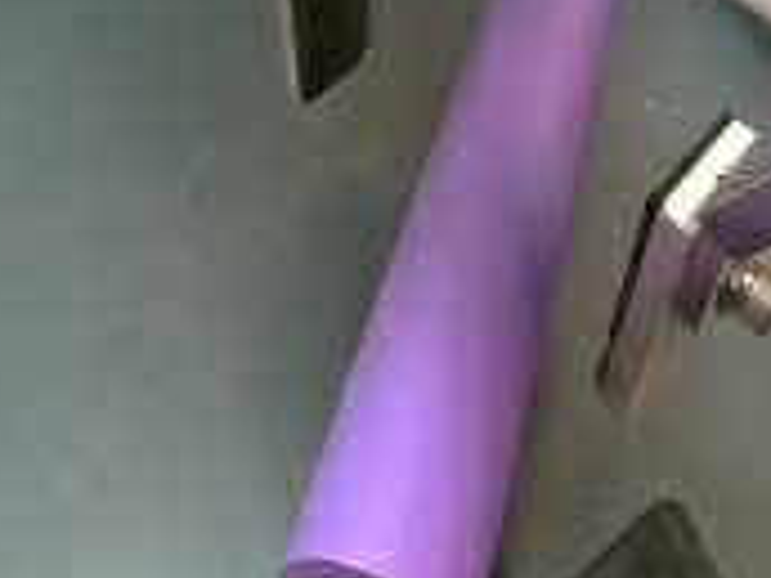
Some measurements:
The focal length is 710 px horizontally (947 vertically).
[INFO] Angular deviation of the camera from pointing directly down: 40°
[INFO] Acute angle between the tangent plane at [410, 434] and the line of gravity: 88°
